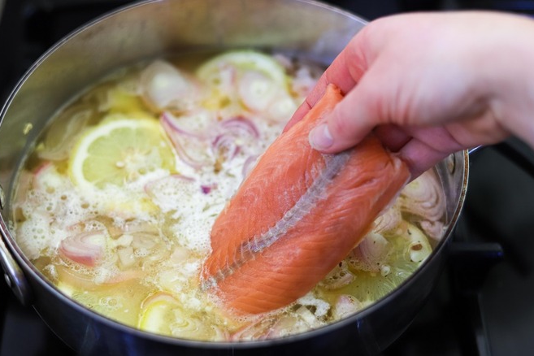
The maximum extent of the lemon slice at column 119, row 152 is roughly 6.2 centimetres.
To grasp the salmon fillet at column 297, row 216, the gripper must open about 6.4 centimetres.
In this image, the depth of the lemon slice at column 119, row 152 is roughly 54.3 centimetres.
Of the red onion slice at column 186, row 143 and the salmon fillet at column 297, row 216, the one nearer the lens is the salmon fillet.
